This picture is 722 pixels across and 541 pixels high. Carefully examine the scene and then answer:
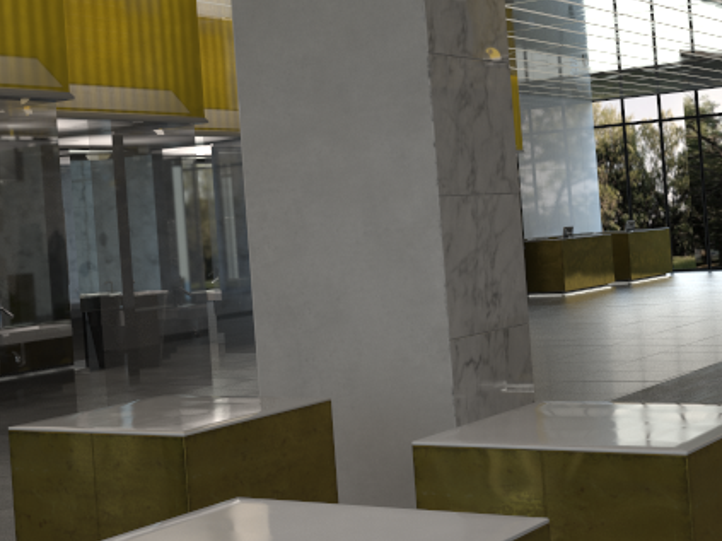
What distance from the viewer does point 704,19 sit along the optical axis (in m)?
30.8

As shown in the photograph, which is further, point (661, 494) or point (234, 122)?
point (234, 122)

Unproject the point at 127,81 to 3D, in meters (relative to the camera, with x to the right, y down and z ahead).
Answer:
(-3.21, -2.60, 19.71)

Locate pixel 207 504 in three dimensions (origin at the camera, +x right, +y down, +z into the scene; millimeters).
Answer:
(-844, 1260, 7863)

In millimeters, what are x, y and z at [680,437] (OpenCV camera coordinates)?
(1380, 737, 6806)

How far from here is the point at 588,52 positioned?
35126 mm

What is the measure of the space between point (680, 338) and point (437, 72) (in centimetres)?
1552

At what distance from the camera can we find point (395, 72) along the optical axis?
1043cm

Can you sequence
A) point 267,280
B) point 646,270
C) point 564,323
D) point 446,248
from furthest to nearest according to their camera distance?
point 646,270 > point 564,323 > point 267,280 > point 446,248

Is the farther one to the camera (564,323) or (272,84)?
(564,323)

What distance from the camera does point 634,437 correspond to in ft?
22.5

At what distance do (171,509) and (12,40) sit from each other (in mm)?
9010

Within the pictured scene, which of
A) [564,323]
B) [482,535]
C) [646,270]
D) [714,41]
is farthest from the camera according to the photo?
[646,270]

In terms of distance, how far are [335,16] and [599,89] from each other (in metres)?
36.7

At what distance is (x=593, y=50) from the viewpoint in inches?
1376

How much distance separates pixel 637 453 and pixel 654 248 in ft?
134

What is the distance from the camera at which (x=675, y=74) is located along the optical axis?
43.0 m

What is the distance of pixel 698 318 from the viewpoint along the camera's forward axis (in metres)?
29.3

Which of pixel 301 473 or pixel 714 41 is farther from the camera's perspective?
pixel 714 41

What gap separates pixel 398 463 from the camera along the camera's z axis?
10612 millimetres

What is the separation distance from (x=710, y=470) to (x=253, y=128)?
529 centimetres

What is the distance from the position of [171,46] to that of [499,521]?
16363 mm

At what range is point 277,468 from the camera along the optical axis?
8479 mm
